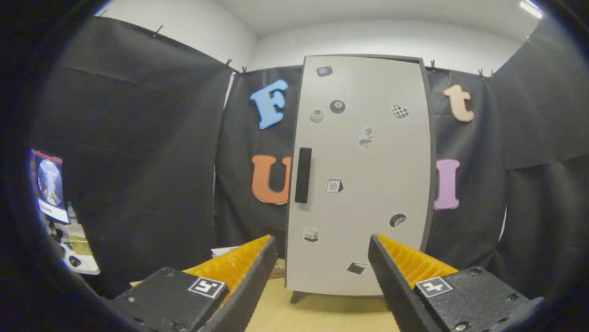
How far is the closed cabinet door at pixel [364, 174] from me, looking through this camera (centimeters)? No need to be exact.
About 40 centimeters from the camera.
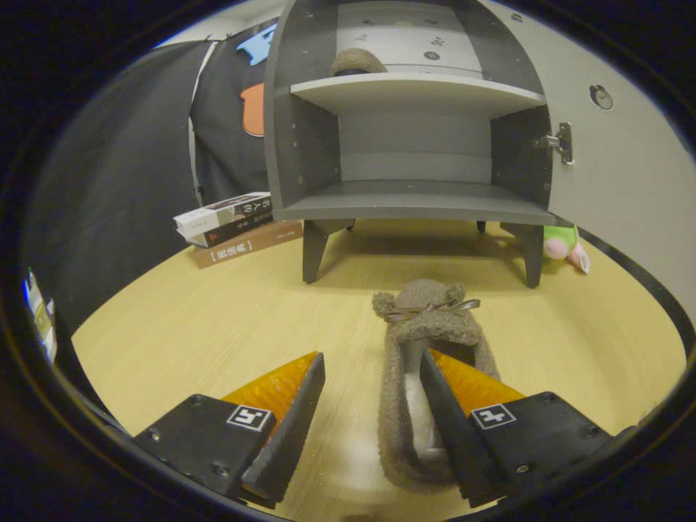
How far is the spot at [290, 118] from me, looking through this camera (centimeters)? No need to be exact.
About 25 centimeters from the camera.
